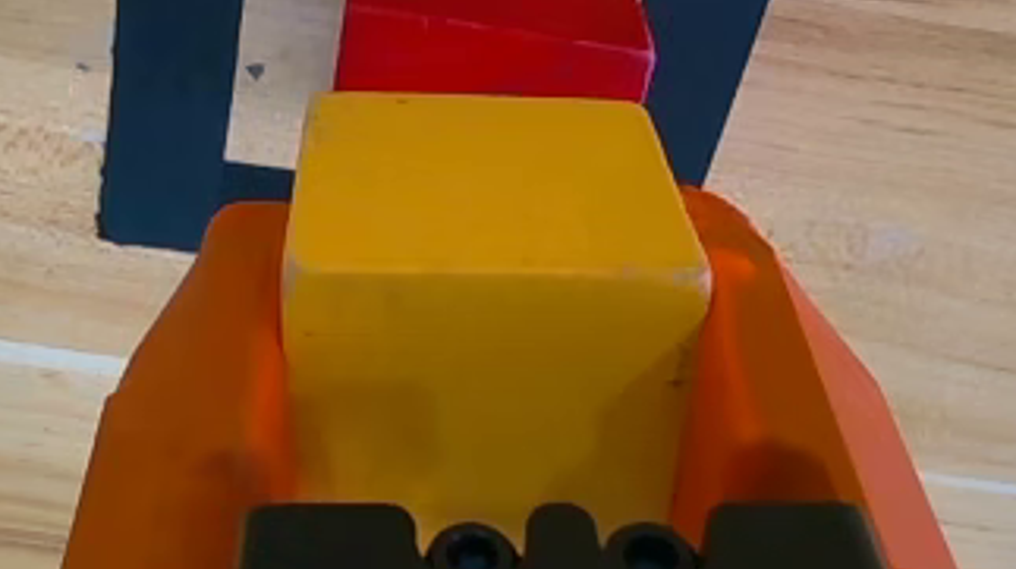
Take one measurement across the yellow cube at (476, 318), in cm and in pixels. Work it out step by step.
Physical size ≈ 4.0 cm
Opposite edges: (283, 312), (701, 325)
Apparent size = √((701 - 283)² + (325 - 312)²) = 418 px
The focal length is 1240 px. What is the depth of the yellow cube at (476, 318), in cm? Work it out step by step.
Depth = focal length · physical size / apparent size = 1240 · 4.0 / 418 = 11.9 cm
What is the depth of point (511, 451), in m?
0.125
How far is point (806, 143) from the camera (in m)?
0.208
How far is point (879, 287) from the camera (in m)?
0.224
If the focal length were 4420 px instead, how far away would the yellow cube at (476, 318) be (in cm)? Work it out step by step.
Depth = focal length · physical size / apparent size = 4420 · 4.0 / 418 = 42.3 cm
